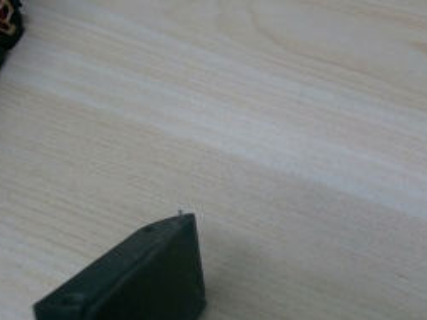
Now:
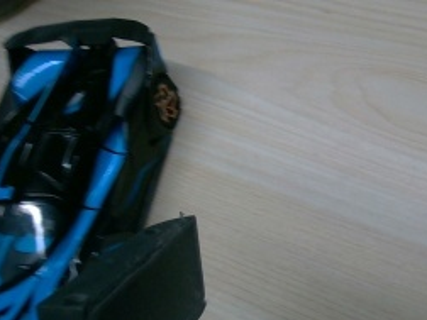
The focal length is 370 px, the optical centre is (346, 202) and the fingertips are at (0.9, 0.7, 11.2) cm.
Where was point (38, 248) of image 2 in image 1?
out of view
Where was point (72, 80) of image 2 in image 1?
out of view
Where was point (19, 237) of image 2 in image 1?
out of view
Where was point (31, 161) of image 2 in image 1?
out of view
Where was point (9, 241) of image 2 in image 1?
out of view
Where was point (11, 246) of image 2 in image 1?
out of view
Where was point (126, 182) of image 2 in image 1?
out of view
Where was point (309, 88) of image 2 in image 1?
[189, 10]
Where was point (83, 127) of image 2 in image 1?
out of view
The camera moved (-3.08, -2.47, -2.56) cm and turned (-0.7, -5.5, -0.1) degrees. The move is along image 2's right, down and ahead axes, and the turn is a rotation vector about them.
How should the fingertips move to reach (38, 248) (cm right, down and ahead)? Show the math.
Same point in image 1: out of view, so can't triangulate
Estimated depth ≈ 12.3 cm
Right of the camera ≈ -10.4 cm
Down from the camera ≈ 1.5 cm
From the fingertips = (right, down, depth) − fingertips = (-10.4, 1.5, 12.3) − (0.9, 0.7, 11.2) = (-11.3, 0.8, 1.1) cm
Between the fingers? no
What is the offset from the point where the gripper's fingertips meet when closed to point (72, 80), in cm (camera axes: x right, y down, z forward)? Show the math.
Same point in image 1: out of view, so can't triangulate
Estimated depth ≈ 14.9 cm
Right of the camera ≈ -11.2 cm
Down from the camera ≈ -5.0 cm
From the fingertips = (right, down, depth) − fingertips = (-11.2, -5.0, 14.9) − (0.9, 0.7, 11.2) = (-12.1, -5.7, 3.7) cm
Between the fingers? no
